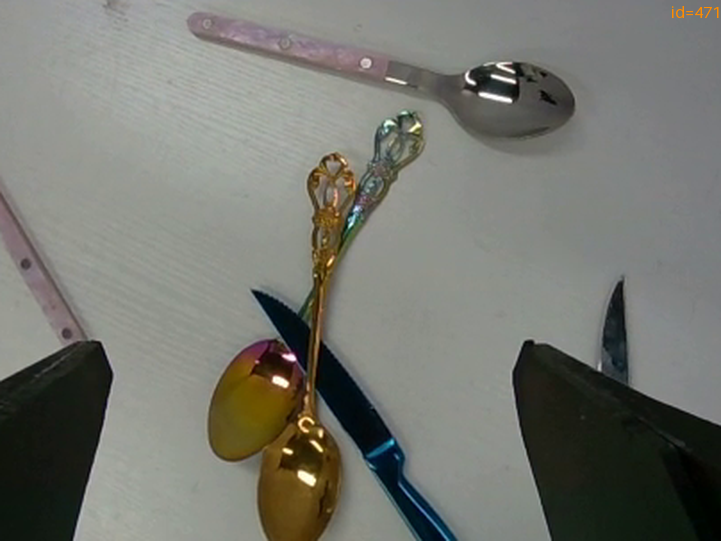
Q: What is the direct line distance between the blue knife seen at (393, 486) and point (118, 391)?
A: 15.6 centimeters.
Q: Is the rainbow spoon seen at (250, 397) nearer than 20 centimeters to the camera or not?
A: Nope.
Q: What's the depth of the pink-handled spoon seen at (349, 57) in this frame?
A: 38.0 centimeters.
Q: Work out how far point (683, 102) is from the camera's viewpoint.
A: 37.5 centimeters.
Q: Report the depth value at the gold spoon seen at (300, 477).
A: 35.1 centimeters.
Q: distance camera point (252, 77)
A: 38.5 centimeters.
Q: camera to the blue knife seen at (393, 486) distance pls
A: 36.7 centimeters.
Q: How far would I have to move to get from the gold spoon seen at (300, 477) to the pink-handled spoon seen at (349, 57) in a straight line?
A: 22.2 centimeters.
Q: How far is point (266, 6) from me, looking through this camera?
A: 38.7 centimeters.
